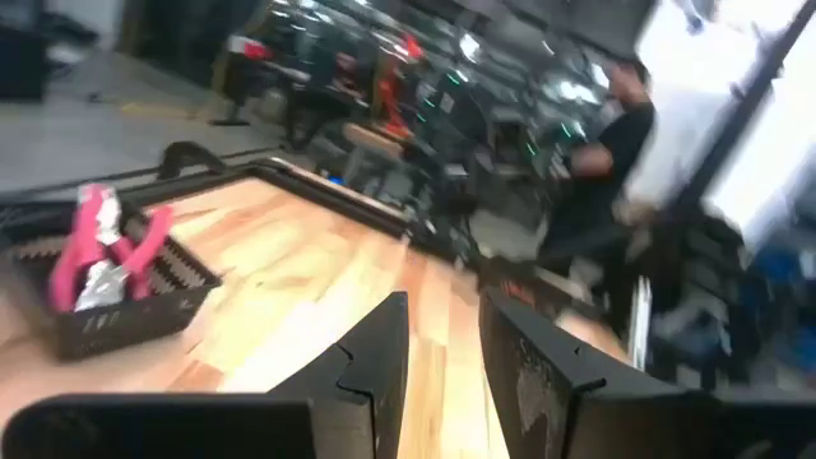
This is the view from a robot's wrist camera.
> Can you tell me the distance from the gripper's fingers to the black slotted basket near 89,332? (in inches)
About 10.5 inches straight-line.
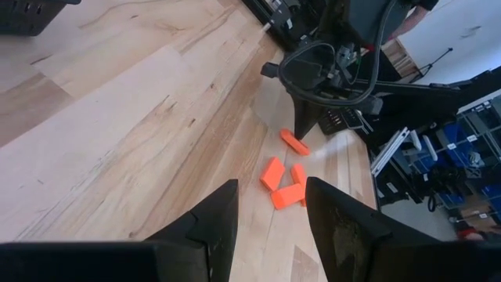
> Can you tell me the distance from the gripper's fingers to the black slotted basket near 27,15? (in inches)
About 8.1 inches straight-line.
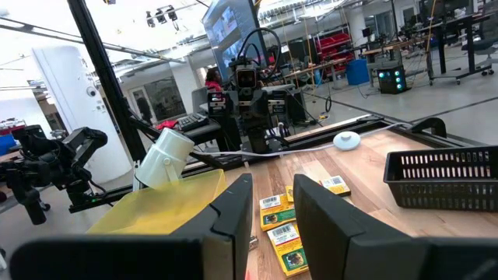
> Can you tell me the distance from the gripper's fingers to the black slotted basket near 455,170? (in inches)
About 17.6 inches straight-line.
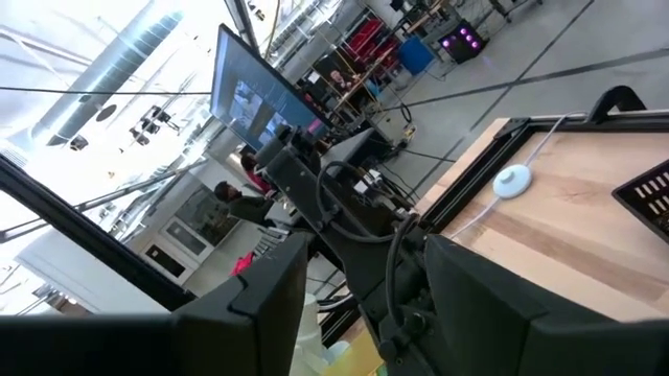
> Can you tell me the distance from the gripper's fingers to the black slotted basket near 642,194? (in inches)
About 16.6 inches straight-line.
